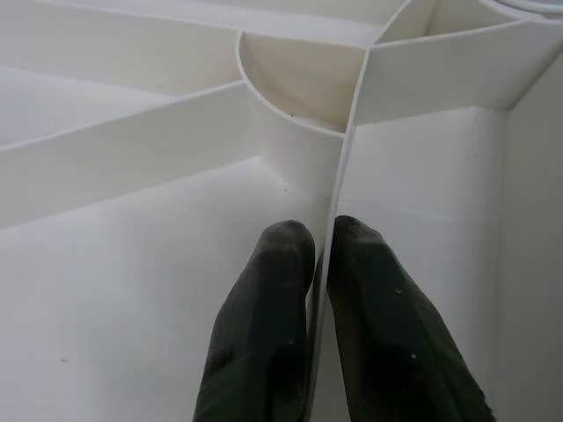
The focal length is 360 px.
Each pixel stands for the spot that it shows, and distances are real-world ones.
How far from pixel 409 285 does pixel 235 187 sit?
7.8 cm

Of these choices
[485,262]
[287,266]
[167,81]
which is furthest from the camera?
[167,81]

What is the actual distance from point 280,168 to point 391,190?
1.52 inches

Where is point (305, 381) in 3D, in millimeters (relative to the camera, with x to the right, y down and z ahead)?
(4, 31, 64)

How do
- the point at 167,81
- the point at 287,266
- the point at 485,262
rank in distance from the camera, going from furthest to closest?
the point at 167,81, the point at 485,262, the point at 287,266

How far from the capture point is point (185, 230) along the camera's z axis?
0.409ft

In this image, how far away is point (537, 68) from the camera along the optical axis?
0.114 meters

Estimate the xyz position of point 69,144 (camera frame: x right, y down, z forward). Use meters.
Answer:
(-0.068, -0.021, 0.113)

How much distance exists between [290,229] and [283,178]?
0.049 m

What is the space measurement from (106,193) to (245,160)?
0.171 ft

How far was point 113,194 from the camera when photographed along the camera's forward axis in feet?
0.431

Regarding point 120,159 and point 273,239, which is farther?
point 120,159

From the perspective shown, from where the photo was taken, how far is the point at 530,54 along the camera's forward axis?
0.109 meters

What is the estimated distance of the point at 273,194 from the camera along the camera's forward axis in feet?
0.416

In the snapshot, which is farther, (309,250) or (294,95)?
(294,95)

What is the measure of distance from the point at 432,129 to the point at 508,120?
0.027m

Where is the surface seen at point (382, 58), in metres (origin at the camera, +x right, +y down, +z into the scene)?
(0.030, -0.046, 0.109)

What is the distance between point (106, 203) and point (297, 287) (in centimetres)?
9.6

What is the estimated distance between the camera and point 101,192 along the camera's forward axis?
0.129m

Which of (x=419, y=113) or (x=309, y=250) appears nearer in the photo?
(x=309, y=250)

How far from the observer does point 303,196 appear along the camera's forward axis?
0.124 metres

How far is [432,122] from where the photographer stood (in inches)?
5.20

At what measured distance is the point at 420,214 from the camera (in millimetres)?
117
